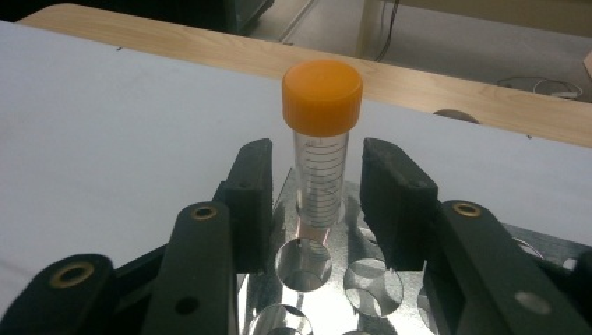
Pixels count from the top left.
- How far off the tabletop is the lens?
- 17.4 centimetres
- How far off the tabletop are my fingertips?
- 8.3 centimetres
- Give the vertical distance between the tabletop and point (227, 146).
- 0.0 centimetres
